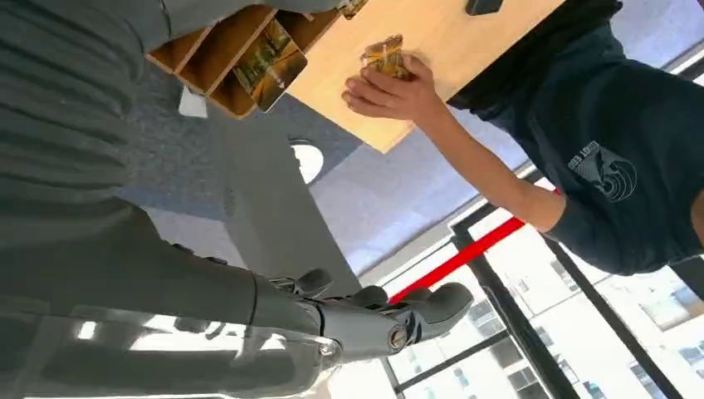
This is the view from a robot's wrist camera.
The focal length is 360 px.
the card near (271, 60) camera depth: 275 mm.
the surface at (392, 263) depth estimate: 3518 mm.
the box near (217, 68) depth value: 273 mm.
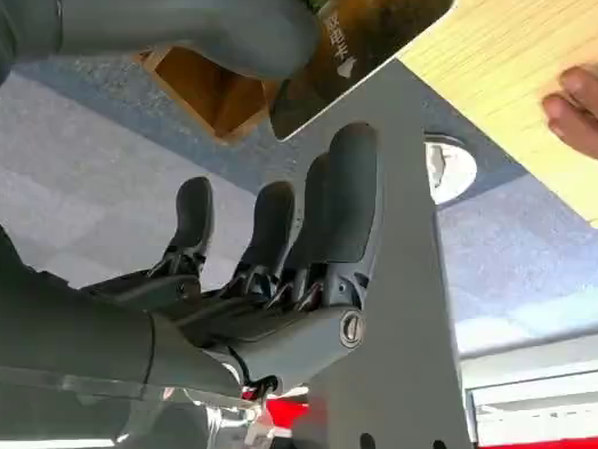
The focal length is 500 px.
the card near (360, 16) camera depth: 115 mm.
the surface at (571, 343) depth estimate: 2930 mm.
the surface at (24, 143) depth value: 1507 mm.
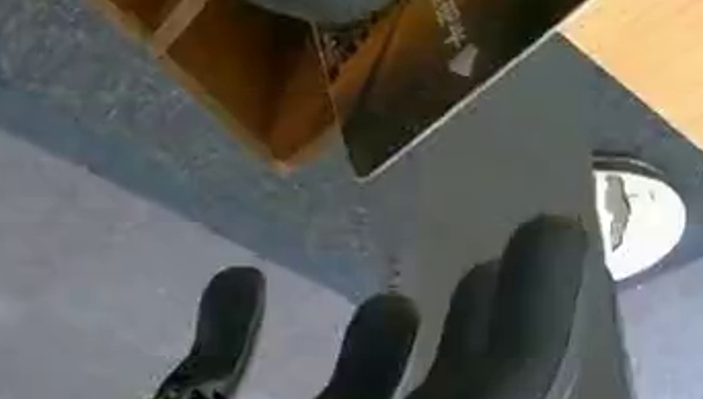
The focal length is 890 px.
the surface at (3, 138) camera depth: 1469 mm.
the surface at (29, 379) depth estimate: 2099 mm.
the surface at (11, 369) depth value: 2063 mm.
